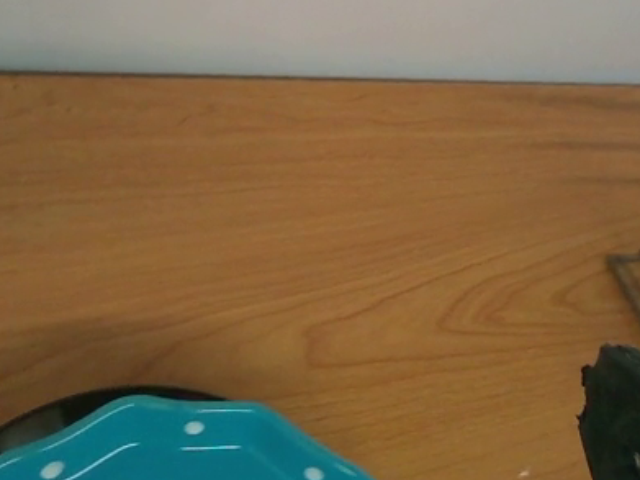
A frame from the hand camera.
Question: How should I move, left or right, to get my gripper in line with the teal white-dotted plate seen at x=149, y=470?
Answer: Left.

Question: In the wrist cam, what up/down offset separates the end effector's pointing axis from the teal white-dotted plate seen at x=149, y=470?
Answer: Go 139 millimetres down.

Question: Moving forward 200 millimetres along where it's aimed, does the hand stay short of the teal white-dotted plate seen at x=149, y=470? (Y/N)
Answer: N

